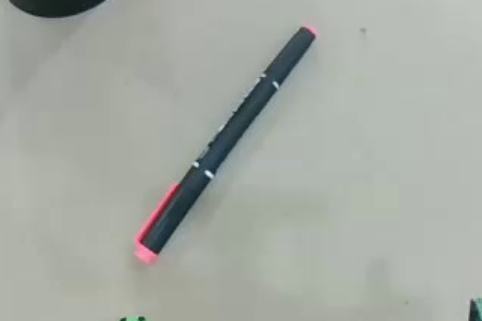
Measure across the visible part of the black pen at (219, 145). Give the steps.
Real size ≈ 13.0 cm
Edges: (138, 257), (305, 27)
Size in pixels = √((305 − 138)² + (257 − 27)²) = 284 px
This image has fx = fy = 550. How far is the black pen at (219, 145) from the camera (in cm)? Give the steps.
Depth = focal length × real size / size in pixels = 550 × 13.0 / 284 = 25.2 cm
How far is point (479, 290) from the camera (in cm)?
25.7
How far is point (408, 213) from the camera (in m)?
0.256
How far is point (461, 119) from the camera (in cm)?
26.4
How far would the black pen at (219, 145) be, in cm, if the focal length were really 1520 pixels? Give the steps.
Depth = focal length × real size / size in pixels = 1520 × 13.0 / 284 = 69.6 cm
